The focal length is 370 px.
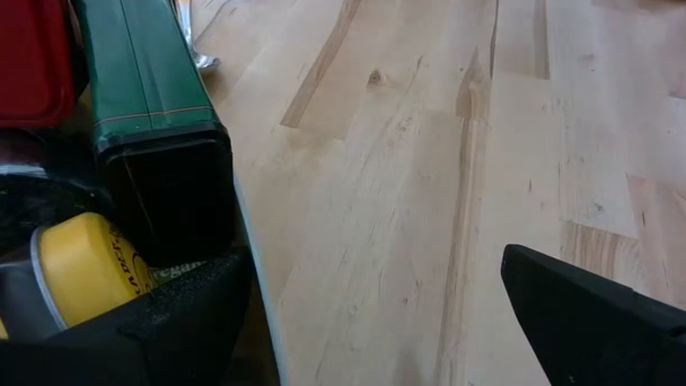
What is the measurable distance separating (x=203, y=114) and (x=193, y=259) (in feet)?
0.148

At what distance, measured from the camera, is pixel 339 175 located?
21.9 centimetres

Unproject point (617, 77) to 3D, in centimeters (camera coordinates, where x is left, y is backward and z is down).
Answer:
(-21.8, -28.6, -9.2)

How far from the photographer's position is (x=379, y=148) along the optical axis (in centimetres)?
23.3

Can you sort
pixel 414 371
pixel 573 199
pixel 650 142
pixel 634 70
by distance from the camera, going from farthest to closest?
1. pixel 634 70
2. pixel 650 142
3. pixel 573 199
4. pixel 414 371

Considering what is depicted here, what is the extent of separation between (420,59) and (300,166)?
14.1cm

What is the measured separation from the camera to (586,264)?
193mm

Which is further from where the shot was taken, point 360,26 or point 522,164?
point 360,26

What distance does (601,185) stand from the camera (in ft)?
0.736

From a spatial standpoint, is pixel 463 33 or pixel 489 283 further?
pixel 463 33

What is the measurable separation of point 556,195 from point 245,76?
22.1 cm

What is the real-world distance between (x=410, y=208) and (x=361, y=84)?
0.107m

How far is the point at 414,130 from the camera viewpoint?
244 mm

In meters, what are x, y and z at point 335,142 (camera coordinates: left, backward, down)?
(0.005, -0.233, -0.032)

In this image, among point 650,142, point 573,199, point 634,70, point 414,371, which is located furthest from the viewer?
point 634,70

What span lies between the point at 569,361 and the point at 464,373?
94 millimetres

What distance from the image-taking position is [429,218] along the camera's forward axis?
20.6cm

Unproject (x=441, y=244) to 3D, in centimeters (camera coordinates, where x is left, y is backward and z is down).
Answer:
(-5.4, -19.7, 2.8)

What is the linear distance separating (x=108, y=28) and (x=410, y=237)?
0.158m

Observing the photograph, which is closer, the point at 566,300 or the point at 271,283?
the point at 566,300

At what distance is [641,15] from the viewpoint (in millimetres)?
341

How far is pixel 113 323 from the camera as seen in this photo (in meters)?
0.063

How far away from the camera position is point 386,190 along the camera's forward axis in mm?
216
